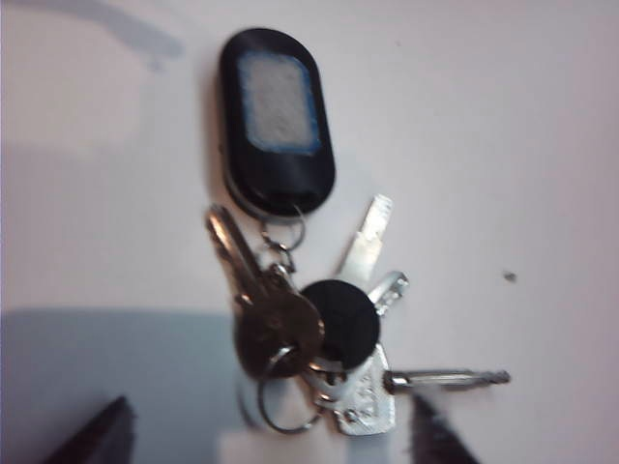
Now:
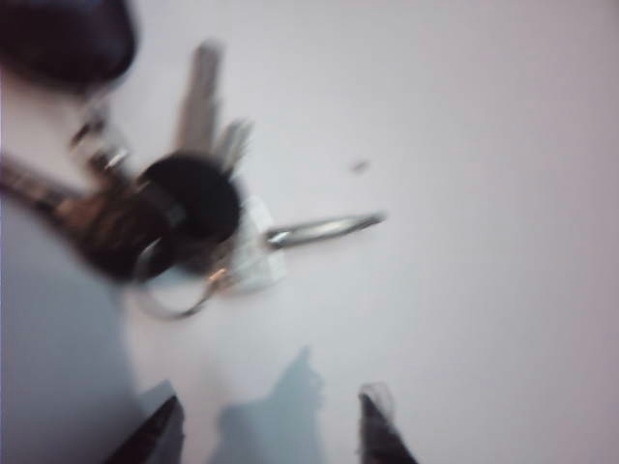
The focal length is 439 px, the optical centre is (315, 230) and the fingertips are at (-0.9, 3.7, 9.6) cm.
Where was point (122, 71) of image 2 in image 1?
[315, 207]
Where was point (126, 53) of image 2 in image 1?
[323, 194]
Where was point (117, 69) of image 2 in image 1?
[311, 205]
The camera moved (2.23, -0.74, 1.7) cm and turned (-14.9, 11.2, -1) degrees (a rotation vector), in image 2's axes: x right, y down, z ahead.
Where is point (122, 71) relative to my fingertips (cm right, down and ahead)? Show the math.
Same point in image 1: (315, 207)
Lens distortion: small
Corrected for the turn = (315, 207) rotated by (14.9, -11.2, 1) degrees = (227, 85)
Parallax in x = 227 − 122 = 105 px
Pixels from centre = 227 − 315 = -88 px
Depth = (focal length × move right − pixels from centre × move ahead) ÷ parallax = (439 × 2.23 − (-88) × 1.7) ÷ 105 = (978.97 − (-149.6)) ÷ 105 = 1128.57 ÷ 105 = 10.7 cm
Right of the camera = (x − centre x) × depth ÷ focal length = (122 − 315) × 10.7 ÷ 439 = -4.7 cm
Down from the camera = (y − centre y) × depth ÷ focal length = (71 − 230) × 10.7 ÷ 439 = -3.9 cm
From the fingertips = (right, down, depth) − fingertips = (-4.7, -3.9, 10.7) − (-0.9, 3.7, 9.6) = (-3.8, -7.6, 1.1) cm
Between the fingers? no
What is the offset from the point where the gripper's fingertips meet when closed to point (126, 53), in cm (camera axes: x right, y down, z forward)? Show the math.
Same point in image 1: (323, 194)
Lens distortion: small
Corrected for the turn = (323, 194) rotated by (14.9, -11.2, 1) degrees = (236, 71)
Parallax in x = 236 − 126 = 110 px
Pixels from centre = 236 − 315 = -79 px
Depth = (focal length × move right − pixels from centre × move ahead) ÷ parallax = (439 × 2.23 − (-79) × 1.7) ÷ 110 = (978.97 − (-134.3)) ÷ 110 = 1113.27 ÷ 110 = 10.1 cm
Right of the camera = (x − centre x) × depth ÷ focal length = (126 − 315) × 10.1 ÷ 439 = -4.3 cm
Down from the camera = (y − centre y) × depth ÷ focal length = (53 − 230) × 10.1 ÷ 439 = -4.1 cm
From the fingertips = (right, down, depth) − fingertips = (-4.3, -4.1, 10.1) − (-0.9, 3.7, 9.6) = (-3.4, -7.8, 0.5) cm
Between the fingers? no
